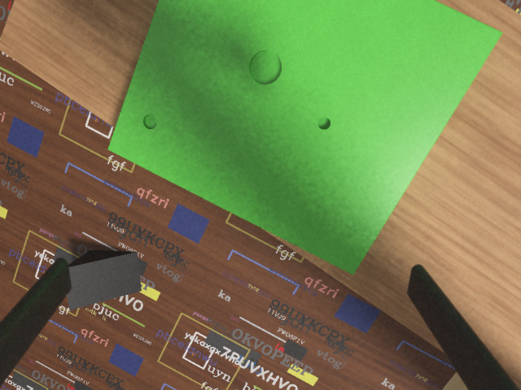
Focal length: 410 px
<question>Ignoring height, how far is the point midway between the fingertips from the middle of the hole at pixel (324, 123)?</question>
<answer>around 1.4 in</answer>
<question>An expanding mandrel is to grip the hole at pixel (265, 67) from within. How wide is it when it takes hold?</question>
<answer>around 0.9 in</answer>
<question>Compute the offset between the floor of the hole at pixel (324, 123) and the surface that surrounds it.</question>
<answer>around 0.3 in</answer>
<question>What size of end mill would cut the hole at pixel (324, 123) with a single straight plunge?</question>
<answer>around 0.3 in</answer>
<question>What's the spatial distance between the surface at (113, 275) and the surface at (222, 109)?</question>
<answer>around 7.6 in</answer>
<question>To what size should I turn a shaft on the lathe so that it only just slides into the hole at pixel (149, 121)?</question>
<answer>around 0.4 in</answer>
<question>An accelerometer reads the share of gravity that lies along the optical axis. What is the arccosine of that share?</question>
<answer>around 18°</answer>
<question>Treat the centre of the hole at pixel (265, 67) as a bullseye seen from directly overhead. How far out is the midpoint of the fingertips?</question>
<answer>around 2.8 in</answer>
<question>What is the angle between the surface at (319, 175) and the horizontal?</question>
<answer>around 0°</answer>
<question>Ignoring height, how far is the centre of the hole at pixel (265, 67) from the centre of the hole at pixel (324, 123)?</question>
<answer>around 2.2 in</answer>
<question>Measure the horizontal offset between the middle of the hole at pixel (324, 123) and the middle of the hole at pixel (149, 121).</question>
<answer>around 5.0 in</answer>
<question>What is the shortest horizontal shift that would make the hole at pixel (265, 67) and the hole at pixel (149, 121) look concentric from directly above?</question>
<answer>around 3.7 in</answer>
